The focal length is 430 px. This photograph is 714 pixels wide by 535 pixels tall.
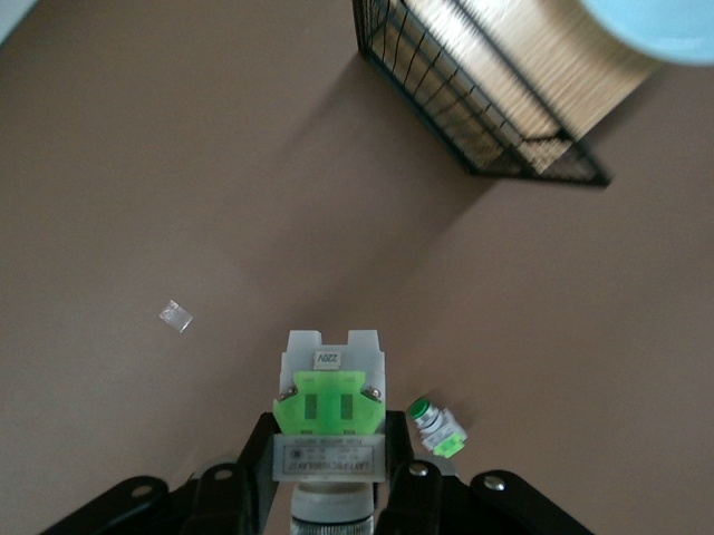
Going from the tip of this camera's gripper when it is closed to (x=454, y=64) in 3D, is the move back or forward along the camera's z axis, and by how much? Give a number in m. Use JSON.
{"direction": "forward", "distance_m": 0.074}

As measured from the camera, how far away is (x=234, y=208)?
16.80 inches

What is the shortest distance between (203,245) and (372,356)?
32.3 cm

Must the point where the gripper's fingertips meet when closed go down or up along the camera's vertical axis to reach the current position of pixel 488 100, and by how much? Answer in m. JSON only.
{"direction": "up", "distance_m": 0.158}

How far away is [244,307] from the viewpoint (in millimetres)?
452

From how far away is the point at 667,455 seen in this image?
1.611ft

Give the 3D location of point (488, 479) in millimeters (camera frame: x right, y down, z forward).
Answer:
(32, 52, 109)

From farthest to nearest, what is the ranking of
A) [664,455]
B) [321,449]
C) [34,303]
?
[664,455] → [34,303] → [321,449]

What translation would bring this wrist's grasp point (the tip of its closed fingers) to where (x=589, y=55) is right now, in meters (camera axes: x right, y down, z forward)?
(0.140, -0.185, 0.078)

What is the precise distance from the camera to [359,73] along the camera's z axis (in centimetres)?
39.4

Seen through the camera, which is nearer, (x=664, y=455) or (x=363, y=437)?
(x=363, y=437)

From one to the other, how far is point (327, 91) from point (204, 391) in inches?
13.41

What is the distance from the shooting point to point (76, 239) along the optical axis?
1.433 feet

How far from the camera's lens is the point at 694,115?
1.305 feet

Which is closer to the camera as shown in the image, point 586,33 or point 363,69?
point 586,33

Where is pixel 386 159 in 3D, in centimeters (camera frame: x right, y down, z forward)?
(2.5, -10.8, 41.4)

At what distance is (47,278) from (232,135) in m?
0.249

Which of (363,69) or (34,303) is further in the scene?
(34,303)

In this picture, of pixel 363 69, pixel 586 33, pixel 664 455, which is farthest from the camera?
pixel 664 455

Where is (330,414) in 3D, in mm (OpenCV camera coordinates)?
(-10, 50, 151)

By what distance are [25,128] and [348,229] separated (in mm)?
324

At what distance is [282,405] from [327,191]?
0.976 ft

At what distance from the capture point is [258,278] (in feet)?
1.458

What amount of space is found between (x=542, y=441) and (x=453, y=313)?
19.0 centimetres

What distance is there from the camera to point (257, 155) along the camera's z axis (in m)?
0.414

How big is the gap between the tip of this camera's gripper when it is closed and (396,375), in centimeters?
31.3

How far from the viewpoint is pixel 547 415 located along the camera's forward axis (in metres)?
0.480
